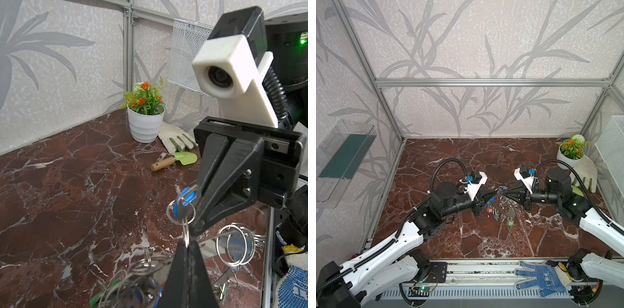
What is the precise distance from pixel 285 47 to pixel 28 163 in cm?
61.0

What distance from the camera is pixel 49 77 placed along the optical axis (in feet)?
2.00

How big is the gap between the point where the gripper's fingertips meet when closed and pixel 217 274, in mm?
325

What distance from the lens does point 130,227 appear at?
41.0 centimetres

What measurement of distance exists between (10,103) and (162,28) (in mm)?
540

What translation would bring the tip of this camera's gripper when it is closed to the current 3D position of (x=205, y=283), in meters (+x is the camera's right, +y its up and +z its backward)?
(0.001, 0.004, 0.029)

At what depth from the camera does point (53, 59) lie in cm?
60.2

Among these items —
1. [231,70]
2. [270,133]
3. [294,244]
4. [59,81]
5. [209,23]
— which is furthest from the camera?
[59,81]

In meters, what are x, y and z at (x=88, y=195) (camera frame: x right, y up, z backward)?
(-0.154, -0.096, -0.471)

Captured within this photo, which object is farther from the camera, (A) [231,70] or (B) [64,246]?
(B) [64,246]

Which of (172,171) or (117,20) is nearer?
(172,171)

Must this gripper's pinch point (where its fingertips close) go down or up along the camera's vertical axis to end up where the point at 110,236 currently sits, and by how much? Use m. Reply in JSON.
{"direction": "down", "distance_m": 0.113}

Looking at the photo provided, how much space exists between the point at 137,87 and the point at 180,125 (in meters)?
0.29

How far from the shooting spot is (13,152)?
0.57 meters

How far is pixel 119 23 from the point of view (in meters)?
0.71

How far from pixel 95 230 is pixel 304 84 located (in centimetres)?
43.2

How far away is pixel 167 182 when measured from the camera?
0.52 m

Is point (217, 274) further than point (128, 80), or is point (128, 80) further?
point (128, 80)

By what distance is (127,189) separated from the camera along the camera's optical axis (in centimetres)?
49.3

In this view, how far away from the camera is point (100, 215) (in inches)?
16.94

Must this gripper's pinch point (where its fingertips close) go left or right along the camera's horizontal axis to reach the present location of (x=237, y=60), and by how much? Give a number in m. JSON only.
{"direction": "right", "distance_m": 0.030}

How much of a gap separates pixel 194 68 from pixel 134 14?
28.98 inches

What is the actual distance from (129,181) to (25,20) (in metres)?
0.47

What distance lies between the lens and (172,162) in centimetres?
56.9

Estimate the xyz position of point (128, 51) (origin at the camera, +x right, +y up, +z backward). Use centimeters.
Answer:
(-10.2, 40.7, -77.1)

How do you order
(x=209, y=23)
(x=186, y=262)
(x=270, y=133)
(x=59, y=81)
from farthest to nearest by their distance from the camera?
(x=59, y=81) → (x=209, y=23) → (x=270, y=133) → (x=186, y=262)

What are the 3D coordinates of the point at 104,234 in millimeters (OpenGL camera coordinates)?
(-99, -159, -397)
